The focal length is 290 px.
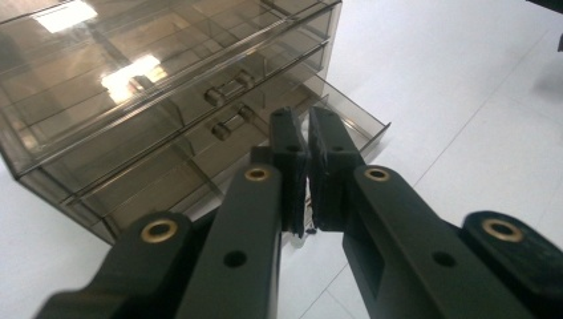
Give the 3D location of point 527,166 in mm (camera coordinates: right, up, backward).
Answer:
(233, -7, -271)

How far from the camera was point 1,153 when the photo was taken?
13.1 centimetres

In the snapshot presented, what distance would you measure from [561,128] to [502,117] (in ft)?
0.20

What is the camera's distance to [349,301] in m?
0.20

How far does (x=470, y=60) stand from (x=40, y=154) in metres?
0.43

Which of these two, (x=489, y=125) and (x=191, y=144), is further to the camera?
(x=489, y=125)

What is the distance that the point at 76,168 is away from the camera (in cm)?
14.7

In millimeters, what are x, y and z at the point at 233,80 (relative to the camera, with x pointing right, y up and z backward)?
(-32, 52, -190)

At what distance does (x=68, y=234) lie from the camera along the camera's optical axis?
21.4 centimetres

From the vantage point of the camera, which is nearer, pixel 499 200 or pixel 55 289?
pixel 55 289

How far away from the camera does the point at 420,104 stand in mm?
309

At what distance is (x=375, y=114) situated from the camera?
297 mm

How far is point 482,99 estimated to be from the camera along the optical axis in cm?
32.0

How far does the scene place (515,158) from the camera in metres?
0.28

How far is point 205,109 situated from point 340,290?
0.511 ft

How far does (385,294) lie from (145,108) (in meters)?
0.14

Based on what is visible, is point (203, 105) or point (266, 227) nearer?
point (266, 227)

